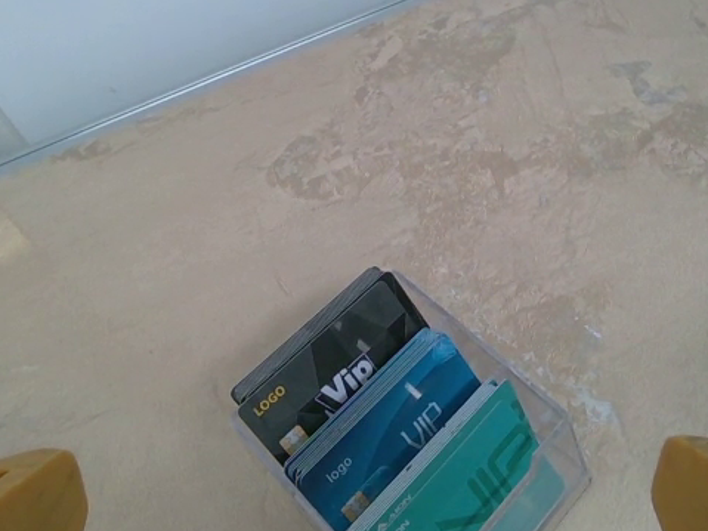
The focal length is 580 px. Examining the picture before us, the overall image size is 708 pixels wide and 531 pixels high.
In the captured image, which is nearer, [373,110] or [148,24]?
[373,110]

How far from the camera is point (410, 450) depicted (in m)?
0.24

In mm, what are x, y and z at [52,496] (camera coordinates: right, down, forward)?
(-46, 35, 87)

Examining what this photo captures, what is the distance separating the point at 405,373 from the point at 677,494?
158 mm

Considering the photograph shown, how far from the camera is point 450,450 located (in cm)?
23.0

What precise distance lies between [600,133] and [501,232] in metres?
0.11

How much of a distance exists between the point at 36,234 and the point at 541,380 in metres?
0.38

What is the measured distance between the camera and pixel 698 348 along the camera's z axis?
293 mm

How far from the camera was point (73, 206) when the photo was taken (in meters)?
0.45

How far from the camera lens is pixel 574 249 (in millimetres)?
343

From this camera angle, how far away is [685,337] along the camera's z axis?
0.975 feet

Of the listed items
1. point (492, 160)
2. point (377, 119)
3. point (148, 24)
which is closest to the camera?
point (492, 160)

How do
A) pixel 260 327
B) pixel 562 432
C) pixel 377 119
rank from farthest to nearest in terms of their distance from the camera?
pixel 377 119 → pixel 260 327 → pixel 562 432

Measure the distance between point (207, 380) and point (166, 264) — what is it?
101mm

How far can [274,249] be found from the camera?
15.16 inches

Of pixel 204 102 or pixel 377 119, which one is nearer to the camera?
pixel 377 119

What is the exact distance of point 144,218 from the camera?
426mm

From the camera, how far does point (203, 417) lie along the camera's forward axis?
318 mm

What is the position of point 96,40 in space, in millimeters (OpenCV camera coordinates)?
(-247, -216, 547)

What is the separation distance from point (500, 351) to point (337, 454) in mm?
121

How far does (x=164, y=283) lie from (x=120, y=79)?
11.97 inches

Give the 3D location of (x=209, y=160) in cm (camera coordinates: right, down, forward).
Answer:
(-11.4, -8.3, 45.4)
